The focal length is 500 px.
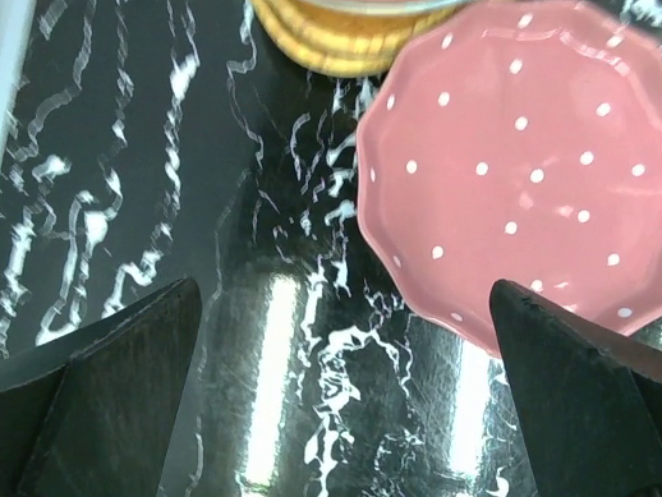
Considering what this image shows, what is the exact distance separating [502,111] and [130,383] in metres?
0.24

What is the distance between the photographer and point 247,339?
0.31 meters

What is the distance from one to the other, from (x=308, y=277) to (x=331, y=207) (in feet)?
0.15

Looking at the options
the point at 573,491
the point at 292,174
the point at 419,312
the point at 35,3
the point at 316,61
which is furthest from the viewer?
the point at 35,3

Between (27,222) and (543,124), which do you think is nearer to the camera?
(543,124)

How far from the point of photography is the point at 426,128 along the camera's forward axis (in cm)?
27.1

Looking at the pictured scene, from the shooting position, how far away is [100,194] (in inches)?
12.70

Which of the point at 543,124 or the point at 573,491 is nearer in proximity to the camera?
the point at 573,491

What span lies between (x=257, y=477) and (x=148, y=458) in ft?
0.68

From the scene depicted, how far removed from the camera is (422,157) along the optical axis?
0.27 metres

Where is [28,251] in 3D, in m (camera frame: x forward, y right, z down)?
(0.325, -0.192, 0.001)

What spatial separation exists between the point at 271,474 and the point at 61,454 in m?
0.24

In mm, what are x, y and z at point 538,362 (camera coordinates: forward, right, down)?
(114, 48, 26)

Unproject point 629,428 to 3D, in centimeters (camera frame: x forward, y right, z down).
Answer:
(7.7, 4.7, 2.9)

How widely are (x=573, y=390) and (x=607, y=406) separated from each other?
13 millimetres

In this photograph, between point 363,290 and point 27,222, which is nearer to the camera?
point 363,290

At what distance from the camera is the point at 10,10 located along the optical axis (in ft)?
1.12

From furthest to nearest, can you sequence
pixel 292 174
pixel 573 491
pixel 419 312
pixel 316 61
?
1. pixel 292 174
2. pixel 316 61
3. pixel 419 312
4. pixel 573 491

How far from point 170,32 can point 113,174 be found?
10.0 centimetres

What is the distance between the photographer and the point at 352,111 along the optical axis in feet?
1.02

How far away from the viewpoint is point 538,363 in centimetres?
11.4

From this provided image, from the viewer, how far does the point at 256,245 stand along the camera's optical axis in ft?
1.02

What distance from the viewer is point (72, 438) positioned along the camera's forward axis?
8.4cm
